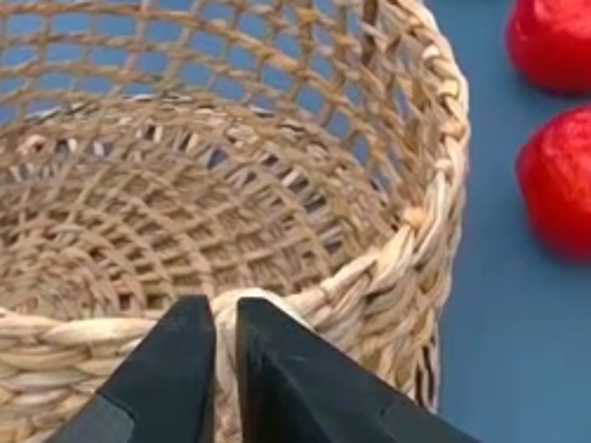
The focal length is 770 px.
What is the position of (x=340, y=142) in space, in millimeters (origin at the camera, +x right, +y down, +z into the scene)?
(22, -42, 418)

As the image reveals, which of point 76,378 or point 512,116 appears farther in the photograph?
point 512,116

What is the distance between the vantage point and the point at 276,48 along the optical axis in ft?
1.394

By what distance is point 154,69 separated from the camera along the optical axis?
1.535 feet

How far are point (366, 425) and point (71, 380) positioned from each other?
0.470ft

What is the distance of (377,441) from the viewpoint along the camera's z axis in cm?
6.6

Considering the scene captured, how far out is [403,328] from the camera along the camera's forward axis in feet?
0.787

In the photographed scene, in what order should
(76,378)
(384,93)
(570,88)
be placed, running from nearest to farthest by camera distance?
(76,378)
(384,93)
(570,88)

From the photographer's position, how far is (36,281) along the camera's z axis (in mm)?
433

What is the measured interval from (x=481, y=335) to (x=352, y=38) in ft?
0.565

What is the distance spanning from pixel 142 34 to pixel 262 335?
0.382 meters

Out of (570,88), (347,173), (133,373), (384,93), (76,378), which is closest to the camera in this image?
(133,373)

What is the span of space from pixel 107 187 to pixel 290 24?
6.58 inches

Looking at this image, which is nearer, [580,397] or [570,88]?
[580,397]

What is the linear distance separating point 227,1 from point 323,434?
0.355 m

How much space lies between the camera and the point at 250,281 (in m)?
0.426

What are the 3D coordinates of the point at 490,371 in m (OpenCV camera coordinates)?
(0.097, 0.076, 0.414)

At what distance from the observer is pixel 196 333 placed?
8.8 cm

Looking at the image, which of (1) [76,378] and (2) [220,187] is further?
(2) [220,187]

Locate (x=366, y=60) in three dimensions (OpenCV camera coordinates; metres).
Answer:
(0.032, -0.076, 0.368)

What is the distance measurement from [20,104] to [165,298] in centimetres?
15.8

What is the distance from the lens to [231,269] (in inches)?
17.16

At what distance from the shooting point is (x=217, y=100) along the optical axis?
46.6 centimetres
